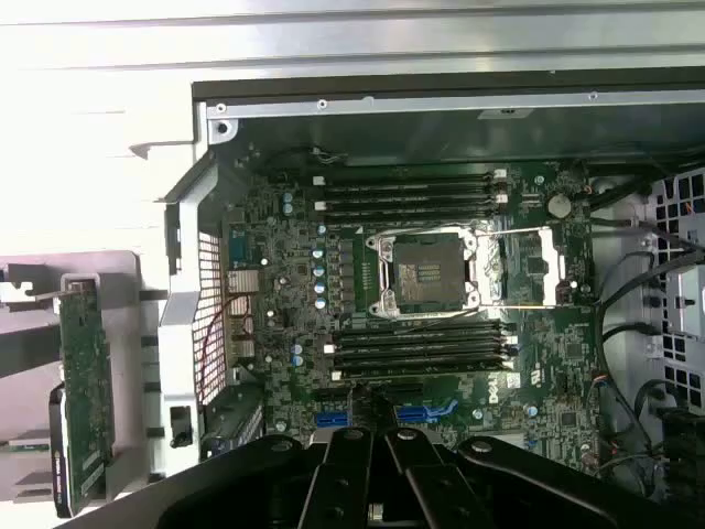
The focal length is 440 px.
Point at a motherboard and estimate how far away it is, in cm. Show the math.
Pixel: (434, 283)
Opposite edges: (228, 315), (592, 315)
Size in pixels = 592 − 228 = 364 px
Physical size ≈ 30.2 cm
Distance from the camera = focal length × physical size ÷ size in pixels = 440 × 30.2 ÷ 364 = 36.5 cm
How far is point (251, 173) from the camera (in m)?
0.334
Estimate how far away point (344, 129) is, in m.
0.249
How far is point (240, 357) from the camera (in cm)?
34.6
